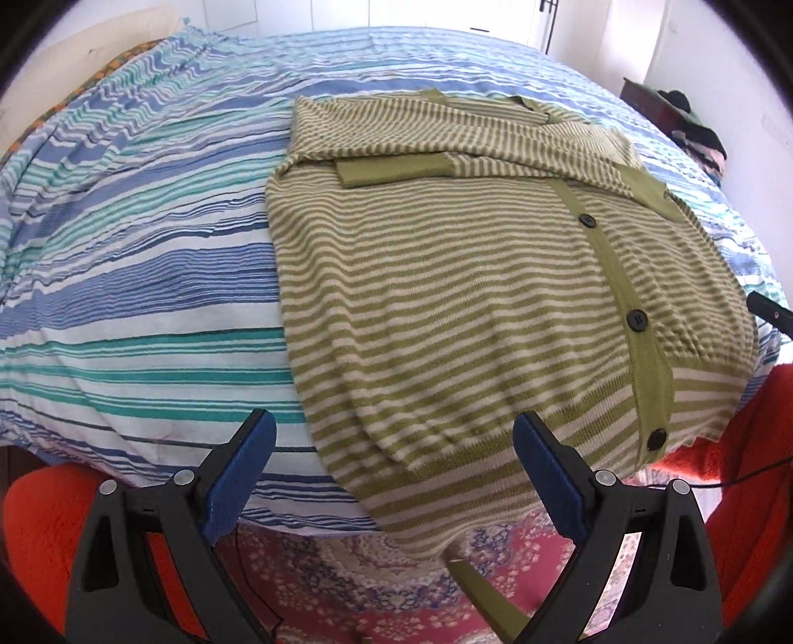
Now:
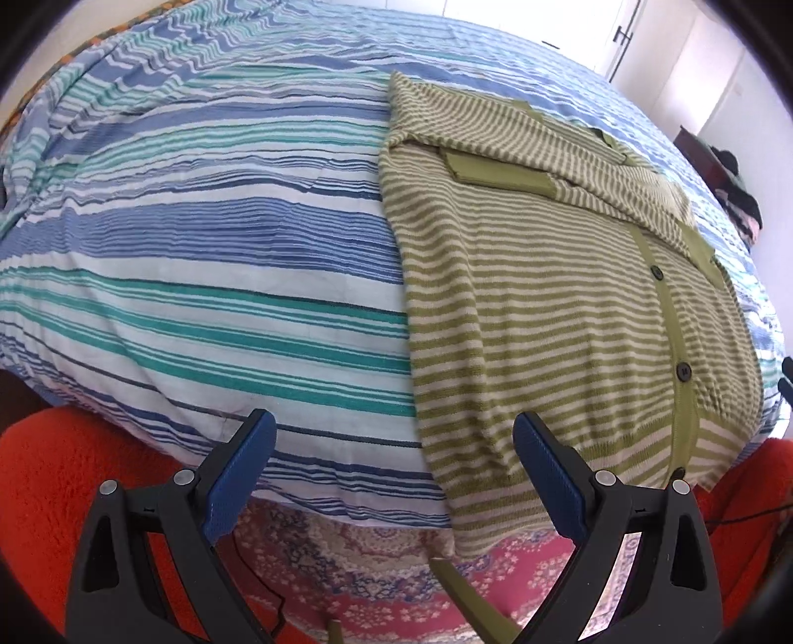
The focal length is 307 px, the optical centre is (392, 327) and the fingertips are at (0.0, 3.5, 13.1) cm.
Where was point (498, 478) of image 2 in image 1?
[402, 475]
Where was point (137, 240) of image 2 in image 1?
[87, 309]
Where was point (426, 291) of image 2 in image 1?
[300, 302]
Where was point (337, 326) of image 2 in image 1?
[231, 351]
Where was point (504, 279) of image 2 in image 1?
[385, 271]
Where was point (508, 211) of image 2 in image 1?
[397, 201]
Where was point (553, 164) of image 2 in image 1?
[452, 142]
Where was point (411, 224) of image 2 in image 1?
[291, 242]
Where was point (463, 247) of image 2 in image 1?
[335, 251]
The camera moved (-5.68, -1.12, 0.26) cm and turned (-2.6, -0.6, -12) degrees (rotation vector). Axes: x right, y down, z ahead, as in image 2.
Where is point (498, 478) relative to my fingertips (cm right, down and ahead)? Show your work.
In image 1: (402, 475)
Lens distortion: too large to triangulate
Depth ≈ 12.5 cm
Right of the camera ≈ 4.9 cm
Down from the camera ≈ 7.1 cm
Offset = (right, down, depth) − fingertips = (4.9, 7.1, 12.5) − (0.0, 3.5, 13.1) = (4.9, 3.6, -0.6) cm
Between the fingers? no
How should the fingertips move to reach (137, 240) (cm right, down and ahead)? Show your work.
In image 1: (87, 309)
Lens distortion: too large to triangulate
Depth ≈ 14.8 cm
Right of the camera ≈ -17.4 cm
Down from the camera ≈ -5.9 cm
Offset = (right, down, depth) − fingertips = (-17.4, -5.9, 14.8) − (0.0, 3.5, 13.1) = (-17.4, -9.4, 1.7) cm
Between the fingers? no
